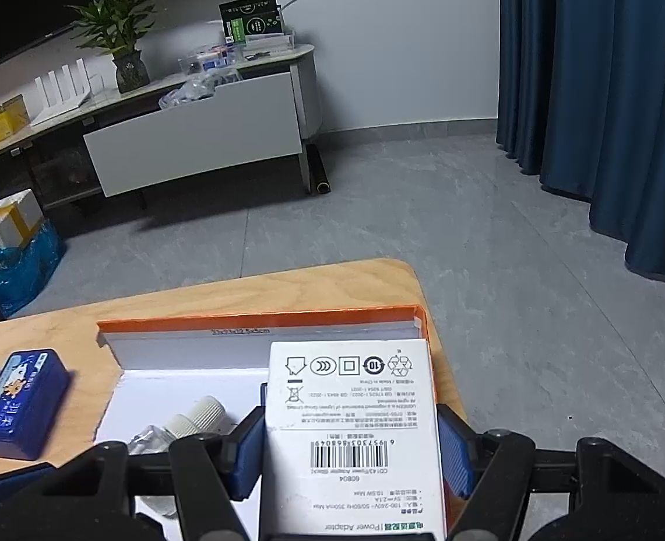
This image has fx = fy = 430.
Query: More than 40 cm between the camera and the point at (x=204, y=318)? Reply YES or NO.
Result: NO
